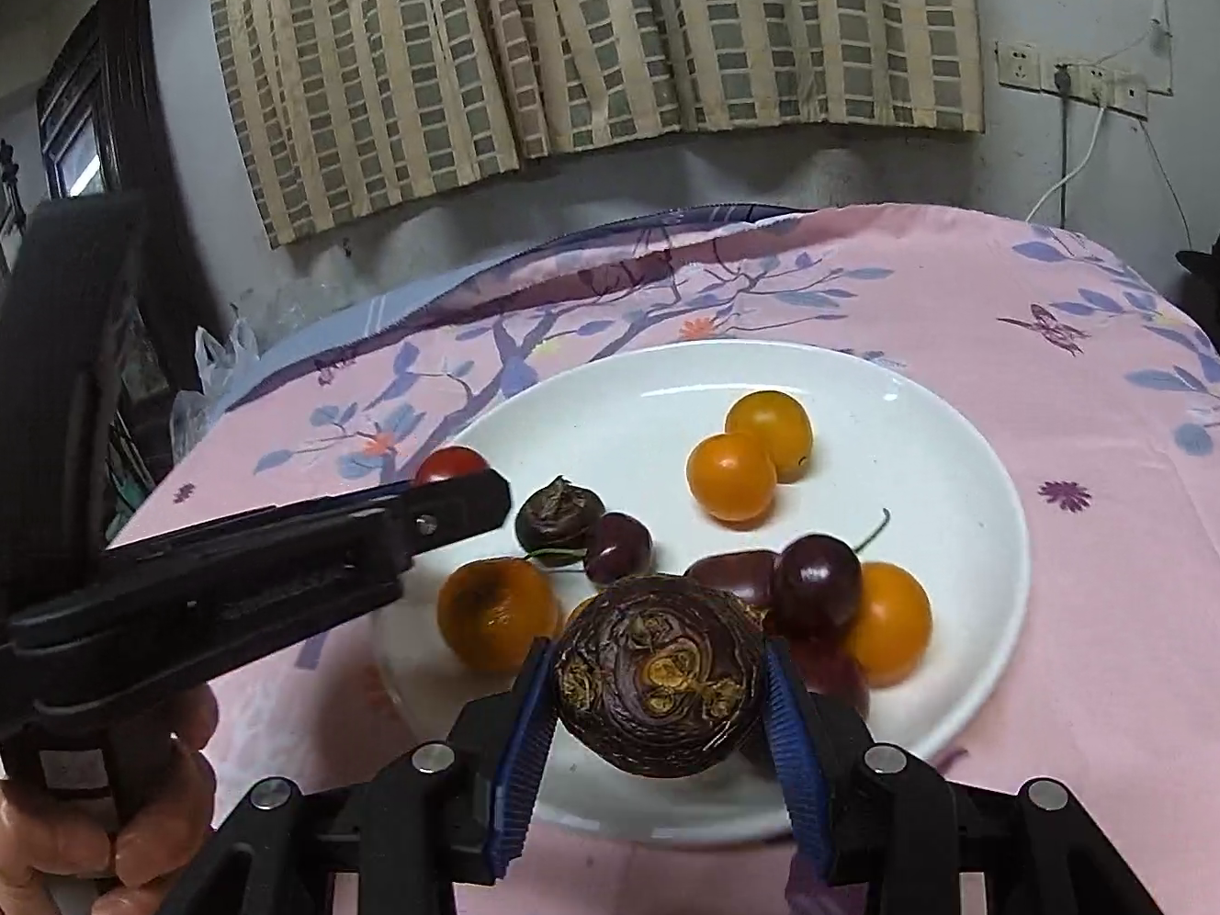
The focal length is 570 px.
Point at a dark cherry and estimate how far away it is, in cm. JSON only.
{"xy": [818, 573], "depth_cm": 13.7}
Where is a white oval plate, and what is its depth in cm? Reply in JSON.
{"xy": [619, 424], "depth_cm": 30.0}
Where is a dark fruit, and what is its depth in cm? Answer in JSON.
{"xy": [660, 669], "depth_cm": 10.3}
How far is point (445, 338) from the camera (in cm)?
43.2
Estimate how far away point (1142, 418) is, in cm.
23.2
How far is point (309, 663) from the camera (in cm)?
21.7
